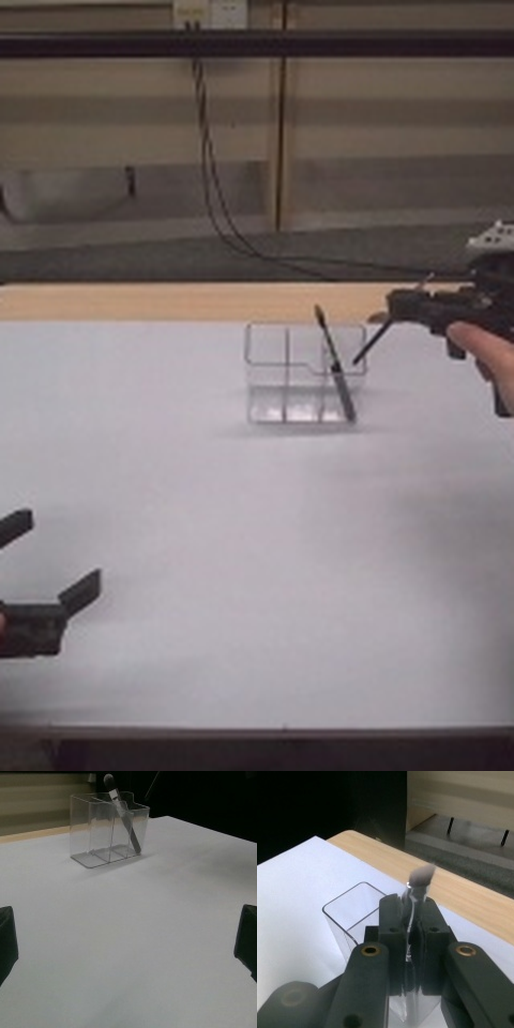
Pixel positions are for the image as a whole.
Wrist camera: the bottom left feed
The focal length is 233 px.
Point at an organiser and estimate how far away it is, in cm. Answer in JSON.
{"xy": [108, 831], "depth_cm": 35.4}
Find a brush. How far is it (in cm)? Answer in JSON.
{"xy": [122, 816], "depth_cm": 35.6}
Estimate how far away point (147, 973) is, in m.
0.206
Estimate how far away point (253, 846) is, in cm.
53.8
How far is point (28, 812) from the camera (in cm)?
152.2
